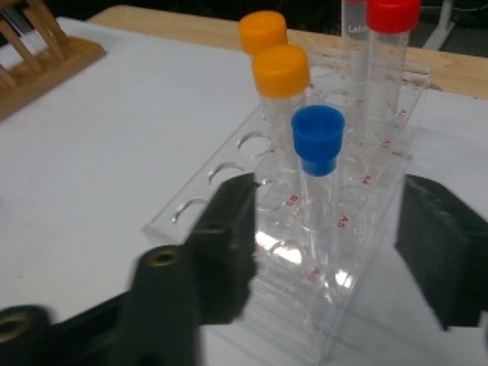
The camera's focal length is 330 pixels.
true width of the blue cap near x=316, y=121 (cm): 1.4
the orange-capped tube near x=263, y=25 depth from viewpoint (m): 0.140
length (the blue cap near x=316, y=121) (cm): 2.3
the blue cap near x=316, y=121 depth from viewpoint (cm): 10.3
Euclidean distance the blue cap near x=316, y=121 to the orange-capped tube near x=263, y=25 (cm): 6.3
